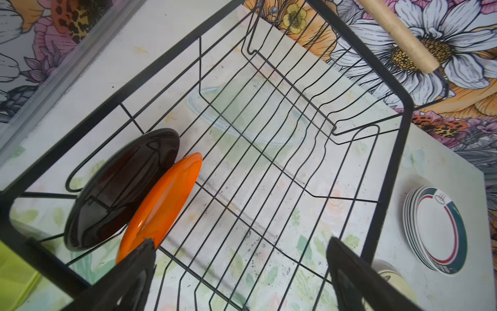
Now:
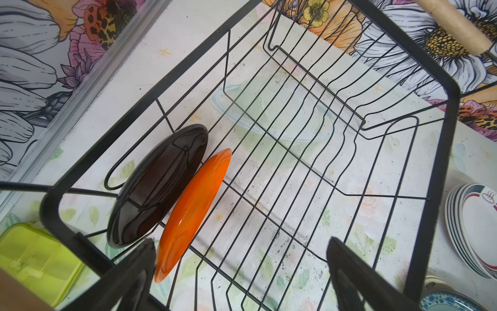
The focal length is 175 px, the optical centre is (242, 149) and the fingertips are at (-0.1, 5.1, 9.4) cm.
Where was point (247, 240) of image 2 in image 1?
[218, 239]
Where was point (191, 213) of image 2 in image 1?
[161, 213]
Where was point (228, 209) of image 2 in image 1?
[200, 210]
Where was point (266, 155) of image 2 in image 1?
[241, 157]
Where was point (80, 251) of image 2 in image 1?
[31, 257]
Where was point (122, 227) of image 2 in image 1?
[82, 230]
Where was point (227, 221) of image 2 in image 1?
[198, 222]
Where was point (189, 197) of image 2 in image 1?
[159, 197]
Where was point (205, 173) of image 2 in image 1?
[176, 173]
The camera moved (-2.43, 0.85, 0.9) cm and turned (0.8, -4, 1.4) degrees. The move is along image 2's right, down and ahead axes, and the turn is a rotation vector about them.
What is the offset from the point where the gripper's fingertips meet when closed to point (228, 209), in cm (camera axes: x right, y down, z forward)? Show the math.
Match in image 1: (200, 210)
Lens distortion: small
Corrected for the turn = (200, 210) rotated by (-0.8, 4, -1.4) degrees = (214, 213)
Parallax in x = 214 - 228 = -14 px
Pixels from centre = 214 - 242 = -28 px
Depth = (focal length * move right - pixels from centre * move ahead) / parallax = (175 * (-2.43) - (-28) * 0.9) / (-14) = (-425.25 - (-25.2)) / (-14) = -400.05 / (-14) = 28.6 cm
Right of the camera: about -2.3 cm
Down from the camera: about 9.2 cm
Offset = (right, down, depth) - fingertips = (-2.3, 9.2, 28.6) - (-0.1, 5.1, 9.4) = (-2.2, 4.1, 19.2) cm
Is that point where the fingertips would close? no
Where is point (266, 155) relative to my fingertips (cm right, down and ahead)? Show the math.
Match in image 1: (241, 157)
Lens distortion: small
Corrected for the turn = (241, 157) rotated by (-0.8, 4, -1.4) degrees = (253, 159)
Parallax in x = 253 - 266 = -13 px
Pixels from centre = 253 - 242 = 11 px
Depth = (focal length * move right - pixels from centre * move ahead) / parallax = (175 * (-2.43) - 11 * 0.9) / (-13) = (-425.25 - 9.9) / (-13) = -435.15 / (-13) = 33.5 cm
Right of the camera: about 4.7 cm
Down from the camera: about 0.9 cm
Offset = (right, down, depth) - fingertips = (4.7, 0.9, 33.5) - (-0.1, 5.1, 9.4) = (4.8, -4.2, 24.1) cm
Is that point where the fingertips would close? no
